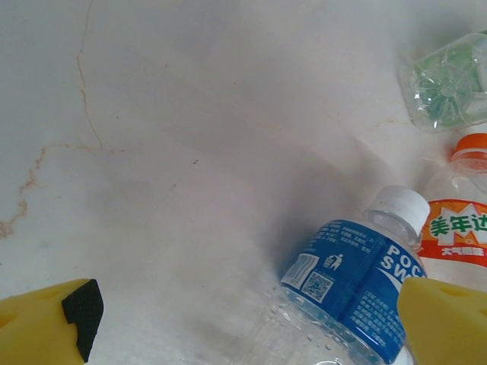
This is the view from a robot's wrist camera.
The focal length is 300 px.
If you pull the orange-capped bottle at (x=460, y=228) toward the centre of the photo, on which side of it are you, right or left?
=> left
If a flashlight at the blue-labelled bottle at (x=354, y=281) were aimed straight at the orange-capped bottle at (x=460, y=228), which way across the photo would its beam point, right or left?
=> right
